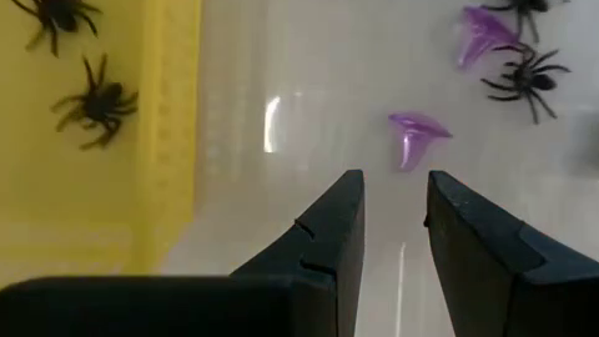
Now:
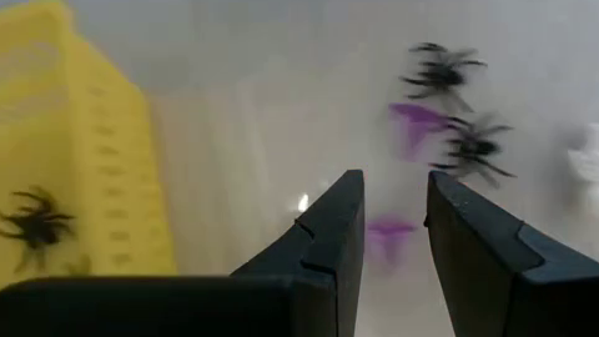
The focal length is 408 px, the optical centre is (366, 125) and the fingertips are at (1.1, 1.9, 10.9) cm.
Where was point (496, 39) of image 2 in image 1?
out of view
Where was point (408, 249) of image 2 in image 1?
[435, 153]
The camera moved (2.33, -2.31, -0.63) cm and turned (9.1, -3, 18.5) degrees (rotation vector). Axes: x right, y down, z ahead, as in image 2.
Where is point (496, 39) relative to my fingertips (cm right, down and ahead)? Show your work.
Same point in image 1: out of view, so can't triangulate
Depth by eye ~ 17.1 cm
Right of the camera = (x - centre x) * depth / focal length = (496 - 366) * 17.1 / 408 = 5.4 cm
Down from the camera = (y - centre y) * depth / focal length = (39 - 125) * 17.1 / 408 = -3.6 cm
From the fingertips = (right, down, depth) - fingertips = (5.4, -3.6, 17.1) - (1.1, 1.9, 10.9) = (4.3, -5.5, 6.2) cm
If I closed now, would that point be between the fingertips? no
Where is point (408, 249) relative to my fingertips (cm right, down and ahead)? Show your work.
Same point in image 1: (435, 153)
Lens distortion: small
Corrected for the turn = (435, 153) rotated by (-9.1, 3, -18.5) degrees = (475, 191)
Shift in x = 475 - 408 = 67 px
Pixels from centre = 475 - 366 = 109 px
Depth = (focal length * move right - pixels from centre * move ahead) / shift = (408 * 2.33 - 109 * (-0.63)) / 67 = (950.64 - (-68.67)) / 67 = 1019.31 / 67 = 15.2 cm
Right of the camera = (x - centre x) * depth / focal length = (408 - 366) * 15.2 / 408 = 1.6 cm
Down from the camera = (y - centre y) * depth / focal length = (249 - 125) * 15.2 / 408 = 4.6 cm
From the fingertips = (right, down, depth) - fingertips = (1.6, 4.6, 15.2) - (1.1, 1.9, 10.9) = (0.5, 2.7, 4.3) cm
If I closed now, would that point be between the fingertips? no
